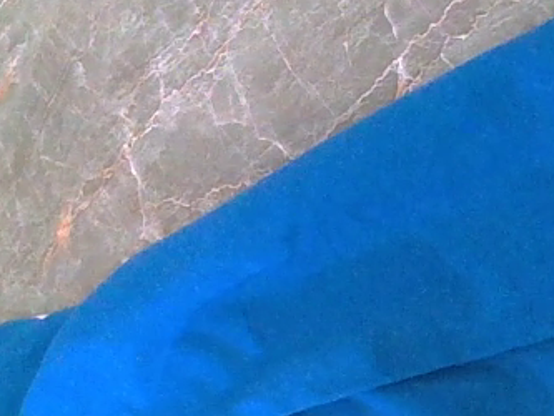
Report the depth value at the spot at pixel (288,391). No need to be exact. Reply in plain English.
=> The distance from the camera to the spot at pixel (288,391) is 0.22 meters.
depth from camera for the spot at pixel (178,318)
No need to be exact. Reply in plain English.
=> Relative to the camera, the spot at pixel (178,318) sits at a depth of 0.25 meters.
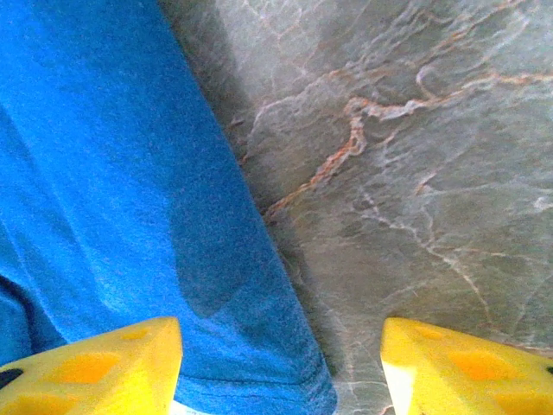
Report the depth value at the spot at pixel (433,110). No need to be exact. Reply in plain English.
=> The distance from the camera to the spot at pixel (433,110) is 0.06 meters.
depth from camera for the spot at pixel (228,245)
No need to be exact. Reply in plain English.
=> Relative to the camera, the spot at pixel (228,245) sits at a depth of 0.08 meters.
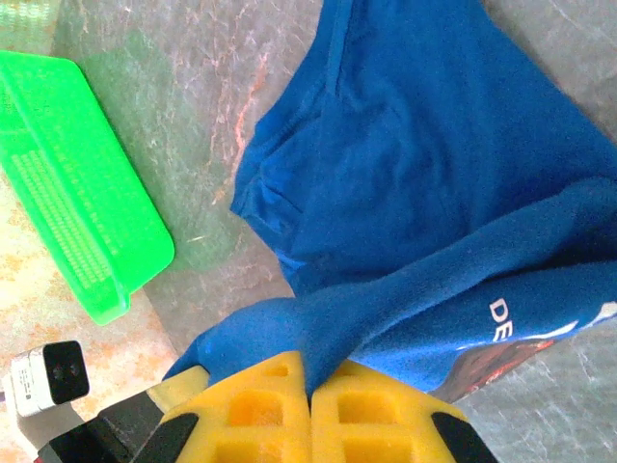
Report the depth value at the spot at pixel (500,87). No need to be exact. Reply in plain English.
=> The distance from the camera to the spot at pixel (500,87) is 0.18 meters.
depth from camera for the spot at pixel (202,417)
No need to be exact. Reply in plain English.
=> Relative to the camera, the spot at pixel (202,417) sits at a depth of 0.06 meters.
